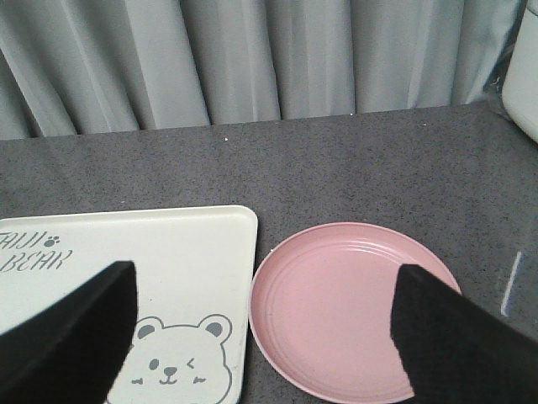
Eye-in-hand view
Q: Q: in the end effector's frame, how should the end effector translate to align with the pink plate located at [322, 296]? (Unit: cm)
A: 6 cm to the right; 19 cm down
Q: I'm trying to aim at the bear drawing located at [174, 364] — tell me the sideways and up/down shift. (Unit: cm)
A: 9 cm to the left; 22 cm down
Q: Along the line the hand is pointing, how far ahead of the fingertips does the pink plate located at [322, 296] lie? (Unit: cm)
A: 26 cm
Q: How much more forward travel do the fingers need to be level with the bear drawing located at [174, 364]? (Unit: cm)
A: 21 cm
